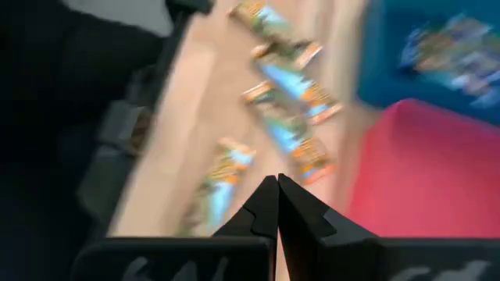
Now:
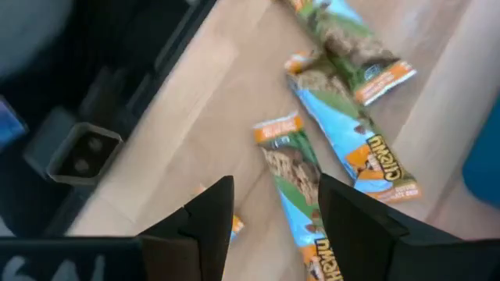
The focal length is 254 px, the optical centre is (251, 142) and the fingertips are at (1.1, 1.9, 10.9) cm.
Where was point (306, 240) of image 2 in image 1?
[293, 147]
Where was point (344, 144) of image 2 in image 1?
[297, 91]
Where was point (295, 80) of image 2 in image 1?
[261, 60]
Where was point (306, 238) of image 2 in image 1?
[293, 145]
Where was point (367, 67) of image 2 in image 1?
[297, 48]
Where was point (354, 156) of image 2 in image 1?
[305, 95]
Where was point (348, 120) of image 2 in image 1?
[296, 77]
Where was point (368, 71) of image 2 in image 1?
[298, 50]
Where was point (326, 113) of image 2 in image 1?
[283, 76]
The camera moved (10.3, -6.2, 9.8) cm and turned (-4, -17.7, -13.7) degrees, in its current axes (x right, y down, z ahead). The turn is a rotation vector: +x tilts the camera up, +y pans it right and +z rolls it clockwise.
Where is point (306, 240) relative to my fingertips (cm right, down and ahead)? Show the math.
In image 1: (293, 147)
Lens distortion: small
Without the rotation = (293, 147) rotated by (4, 17.7, 13.7) degrees = (380, 150)
Parallax in y = 150 − 240 = -90 px
Pixels from centre = 150 − 142 = 8 px
Depth = (focal length × move down − pixels from centre × move ahead) / parallax = (254 × (-6.2) − 8 × 9.8) / (-90) = (-1574.8 − 78.4) / (-90) = -1653.2 / (-90) = 18.4 cm
Right of the camera = (x − centre x) × depth / focal length = (306 − 251) × 18.4 / 254 = 4.0 cm
Down from the camera = (y − centre y) × depth / focal length = (240 − 142) × 18.4 / 254 = 7.1 cm
From the fingertips = (right, down, depth) − fingertips = (4.0, 7.1, 18.4) − (1.1, 1.9, 10.9) = (2.9, 5.2, 7.5) cm
Between the fingers? no
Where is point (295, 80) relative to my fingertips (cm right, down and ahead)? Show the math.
In image 1: (261, 60)
Lens distortion: small
Without the rotation = (261, 60) rotated by (4, 17.7, 13.7) degrees = (368, 48)
Parallax in x = 368 − 295 = 73 px
Pixels from centre = 368 − 251 = 117 px
Depth = (focal length × move right − pixels from centre × move ahead) / parallax = (254 × 10.3 − 117 × 9.8) / 73 = (2616.2 − 1146.6) / 73 = 1469.6 / 73 = 20.1 cm
Right of the camera = (x − centre x) × depth / focal length = (295 − 251) × 20.1 / 254 = 3.5 cm
Down from the camera = (y − centre y) × depth / focal length = (80 − 142) × 20.1 / 254 = -4.9 cm
From the fingertips = (right, down, depth) − fingertips = (3.5, -4.9, 20.1) − (1.1, 1.9, 10.9) = (2.4, -6.8, 9.2) cm
Between the fingers? no
